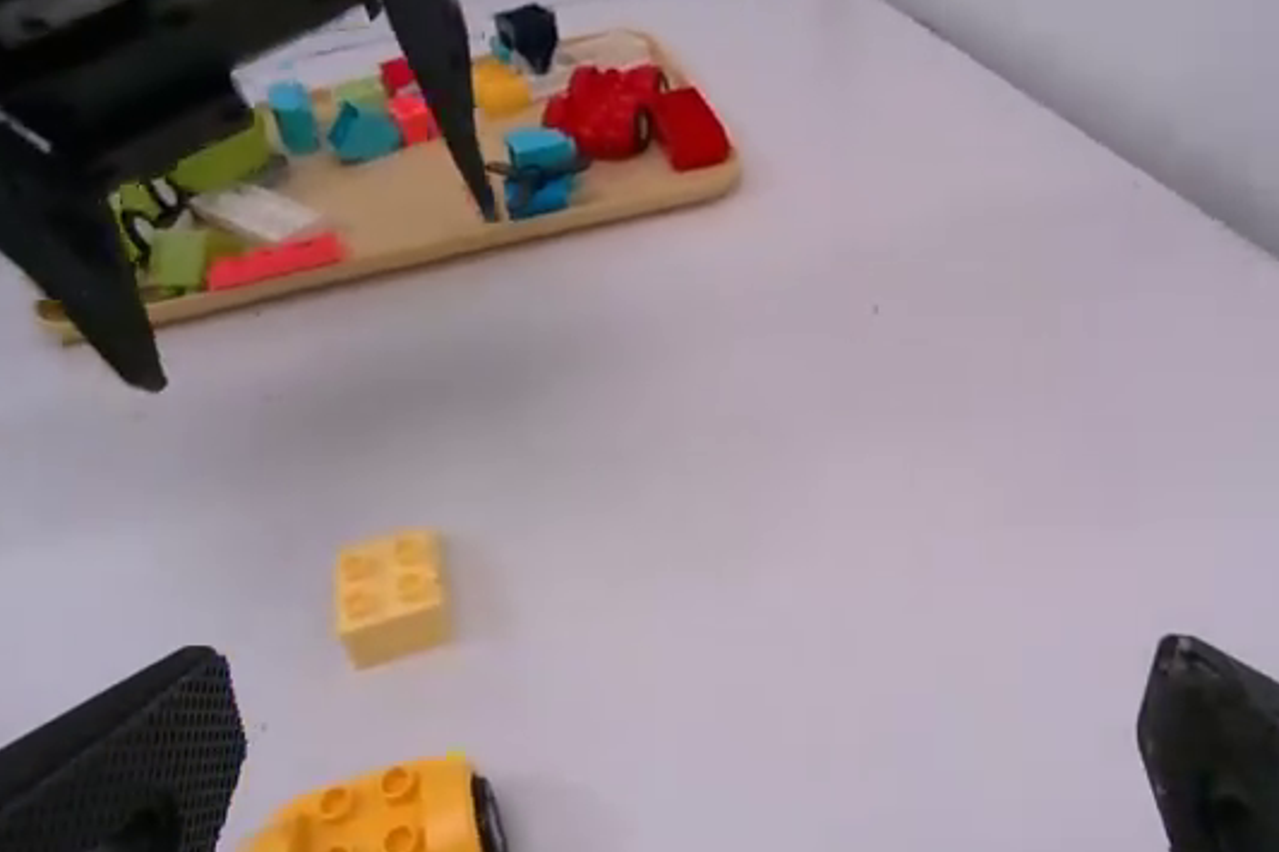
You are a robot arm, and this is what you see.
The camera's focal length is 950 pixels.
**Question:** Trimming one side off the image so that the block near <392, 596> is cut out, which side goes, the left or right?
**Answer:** Left.

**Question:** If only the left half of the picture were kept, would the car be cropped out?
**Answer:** No.

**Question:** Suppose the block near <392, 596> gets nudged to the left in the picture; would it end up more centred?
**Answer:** No.

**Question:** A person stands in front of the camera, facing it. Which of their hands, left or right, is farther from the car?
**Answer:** Left.

